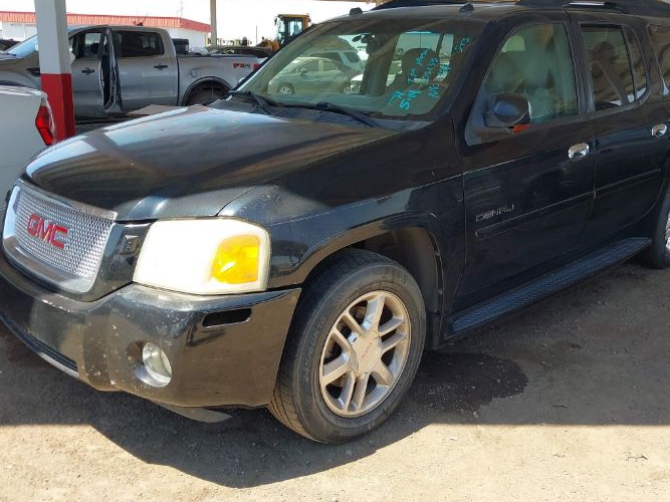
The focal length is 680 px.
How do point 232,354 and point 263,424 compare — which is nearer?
point 232,354

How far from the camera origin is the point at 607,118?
3991mm

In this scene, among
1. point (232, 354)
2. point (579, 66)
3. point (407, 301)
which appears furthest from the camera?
point (579, 66)

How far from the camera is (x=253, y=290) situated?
2.49 meters

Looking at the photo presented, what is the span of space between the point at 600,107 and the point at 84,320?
3.07 metres

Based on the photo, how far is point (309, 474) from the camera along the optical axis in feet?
9.22

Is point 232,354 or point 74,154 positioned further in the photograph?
point 74,154

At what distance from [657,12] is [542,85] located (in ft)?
6.31

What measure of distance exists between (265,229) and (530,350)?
6.81ft

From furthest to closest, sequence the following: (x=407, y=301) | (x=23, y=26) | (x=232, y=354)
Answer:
(x=23, y=26), (x=407, y=301), (x=232, y=354)

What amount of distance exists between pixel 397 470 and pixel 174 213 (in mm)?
1380

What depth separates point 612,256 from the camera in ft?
14.3

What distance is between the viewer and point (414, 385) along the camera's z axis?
3.50m

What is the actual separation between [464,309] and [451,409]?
1.61 ft

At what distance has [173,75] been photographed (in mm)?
12223

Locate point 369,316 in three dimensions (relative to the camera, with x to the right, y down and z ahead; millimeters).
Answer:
(146, 278, 2893)

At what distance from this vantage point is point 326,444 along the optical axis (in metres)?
2.97

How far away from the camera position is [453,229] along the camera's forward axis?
309cm

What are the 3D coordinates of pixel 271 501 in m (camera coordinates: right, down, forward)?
(-0.24, 0.95, 2.64)

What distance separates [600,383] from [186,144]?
2.43 metres

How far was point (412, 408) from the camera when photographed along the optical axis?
10.8 feet

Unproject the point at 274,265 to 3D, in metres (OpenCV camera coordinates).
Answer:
(-0.22, 0.05, 2.50)

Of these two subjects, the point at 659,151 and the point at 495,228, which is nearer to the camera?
the point at 495,228
